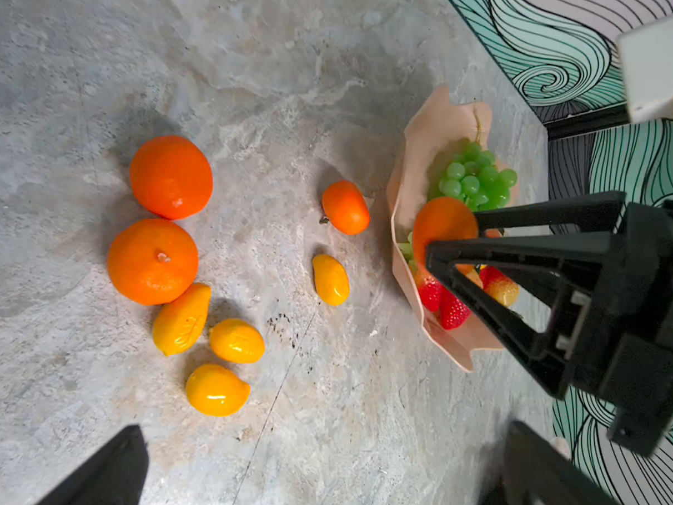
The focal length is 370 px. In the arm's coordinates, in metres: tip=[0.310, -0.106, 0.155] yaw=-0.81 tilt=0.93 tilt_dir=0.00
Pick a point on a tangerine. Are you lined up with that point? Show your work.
Tangerine: at (154, 262)
Spot straight below the gripper: (131, 362)
Offset right in the image ~ -0.004 m
Offset up in the image ~ 0.048 m
Image right, in the arm's axes = (cos(yaw), sin(yaw)) = (cos(-0.81), sin(-0.81)) = (0.689, -0.724)
Image up, in the arm's axes = (-sin(yaw), cos(yaw)) = (0.724, 0.689)
Move = offset right * image right + offset up * image up = -0.004 * (0.689, -0.724) + 0.048 * (0.724, 0.689) = (0.032, 0.036) m
New position = tip + move = (0.310, -0.106) + (0.032, 0.036) = (0.342, -0.070) m
Distance to move = sqrt(0.032**2 + 0.036**2) = 0.048 m
Lined up (within 0.02 m)? 0.048 >= 0.02, so no
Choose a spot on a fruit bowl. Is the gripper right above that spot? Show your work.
Fruit bowl: at (442, 123)
Spot straight below the gripper: (131, 362)
Offset right in the image ~ 0.268 m
Offset up in the image ~ 0.193 m
Image right, in the arm's axes = (cos(yaw), sin(yaw)) = (cos(-0.81), sin(-0.81)) = (0.689, -0.724)
Image up, in the arm's axes = (-sin(yaw), cos(yaw)) = (0.724, 0.689)
Move = offset right * image right + offset up * image up = 0.268 * (0.689, -0.724) + 0.193 * (0.724, 0.689) = (0.324, -0.061) m
New position = tip + move = (0.310, -0.106) + (0.324, -0.061) = (0.634, -0.167) m
Distance to move = sqrt(0.324**2 + (-0.061)**2) = 0.330 m
Lined up (within 0.02 m)? 0.330 >= 0.02, so no
